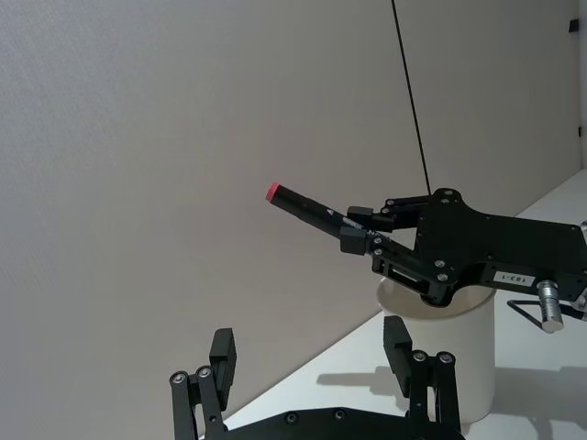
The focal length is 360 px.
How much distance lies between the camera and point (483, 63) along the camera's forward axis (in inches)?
19.64

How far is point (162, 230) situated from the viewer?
0.309m

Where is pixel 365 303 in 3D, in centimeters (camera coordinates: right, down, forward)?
(8.3, 10.4, 42.4)

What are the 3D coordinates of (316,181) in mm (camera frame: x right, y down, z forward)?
(23, -36, 383)

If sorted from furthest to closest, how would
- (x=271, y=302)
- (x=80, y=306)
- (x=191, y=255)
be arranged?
1. (x=271, y=302)
2. (x=191, y=255)
3. (x=80, y=306)

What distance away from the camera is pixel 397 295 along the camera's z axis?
0.283 metres

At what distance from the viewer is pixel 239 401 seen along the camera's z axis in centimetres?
35.4

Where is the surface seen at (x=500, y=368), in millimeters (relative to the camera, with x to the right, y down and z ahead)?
(183, 137, 318)

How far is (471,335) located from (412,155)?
260 millimetres

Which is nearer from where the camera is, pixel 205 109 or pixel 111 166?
pixel 111 166

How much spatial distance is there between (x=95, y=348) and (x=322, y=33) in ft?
1.196

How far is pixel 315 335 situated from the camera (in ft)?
1.288

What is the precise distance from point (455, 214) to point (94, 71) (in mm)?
283

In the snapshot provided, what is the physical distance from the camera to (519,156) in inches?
21.88

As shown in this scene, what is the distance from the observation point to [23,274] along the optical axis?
0.261m

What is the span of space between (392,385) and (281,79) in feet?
1.028

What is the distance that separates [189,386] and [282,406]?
0.780 ft

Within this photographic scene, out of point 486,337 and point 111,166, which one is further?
point 111,166

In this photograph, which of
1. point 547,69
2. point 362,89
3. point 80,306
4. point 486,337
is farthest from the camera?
point 547,69

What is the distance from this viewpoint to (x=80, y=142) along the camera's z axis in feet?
0.906

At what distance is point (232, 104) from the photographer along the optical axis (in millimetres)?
335

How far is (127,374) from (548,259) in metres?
0.314

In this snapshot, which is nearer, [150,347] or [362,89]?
[150,347]
